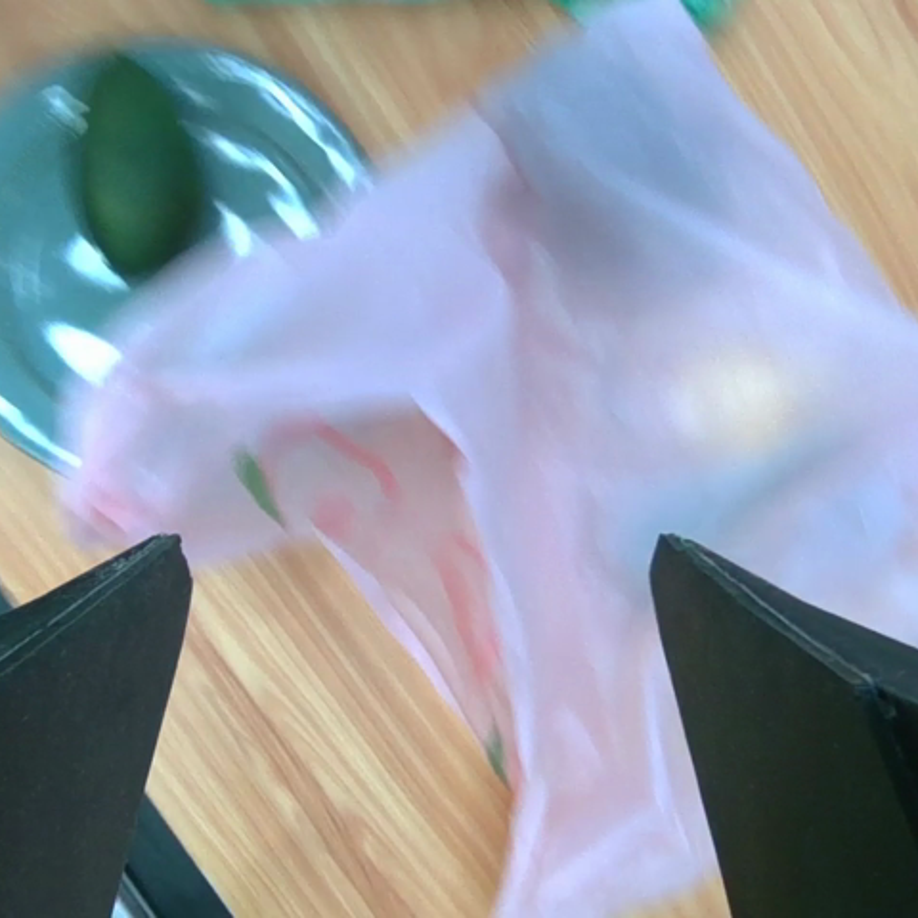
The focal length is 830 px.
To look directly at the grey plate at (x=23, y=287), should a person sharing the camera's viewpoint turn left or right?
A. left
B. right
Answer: A
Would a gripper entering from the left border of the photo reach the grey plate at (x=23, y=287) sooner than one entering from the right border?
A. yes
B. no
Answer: A
